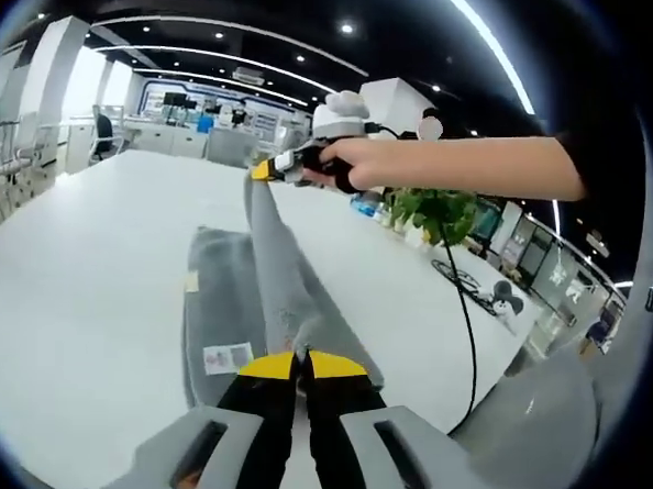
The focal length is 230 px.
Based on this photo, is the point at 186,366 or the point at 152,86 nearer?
the point at 186,366

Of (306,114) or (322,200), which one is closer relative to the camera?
(322,200)

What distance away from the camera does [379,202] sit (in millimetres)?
1041

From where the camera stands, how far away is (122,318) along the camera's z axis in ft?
0.519

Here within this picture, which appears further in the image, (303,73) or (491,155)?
(303,73)

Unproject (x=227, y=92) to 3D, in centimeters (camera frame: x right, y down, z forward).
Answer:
(-264.2, -418.5, 496.8)

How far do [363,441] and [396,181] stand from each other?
23.2cm

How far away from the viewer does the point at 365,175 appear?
250 millimetres

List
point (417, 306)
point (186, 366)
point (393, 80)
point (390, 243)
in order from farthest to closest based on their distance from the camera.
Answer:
1. point (393, 80)
2. point (390, 243)
3. point (417, 306)
4. point (186, 366)

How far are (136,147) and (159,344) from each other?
294.3 centimetres

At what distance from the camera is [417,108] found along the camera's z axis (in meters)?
3.146

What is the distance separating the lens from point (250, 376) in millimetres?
79

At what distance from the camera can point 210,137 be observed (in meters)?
2.006

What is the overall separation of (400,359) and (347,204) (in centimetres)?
93.4

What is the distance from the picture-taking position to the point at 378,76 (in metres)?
3.355

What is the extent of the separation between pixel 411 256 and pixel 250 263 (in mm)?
574

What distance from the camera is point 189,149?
2.086 meters

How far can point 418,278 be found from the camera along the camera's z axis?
0.591 metres

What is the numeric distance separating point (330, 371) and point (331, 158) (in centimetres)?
25.7

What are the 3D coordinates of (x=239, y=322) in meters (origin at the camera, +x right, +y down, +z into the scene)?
(-0.095, 0.086, 0.233)

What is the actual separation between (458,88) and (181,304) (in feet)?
13.227

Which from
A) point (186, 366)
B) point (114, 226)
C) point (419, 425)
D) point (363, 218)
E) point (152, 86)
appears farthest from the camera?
point (152, 86)

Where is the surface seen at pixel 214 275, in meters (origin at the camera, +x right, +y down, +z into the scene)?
(-0.149, 0.041, 0.286)
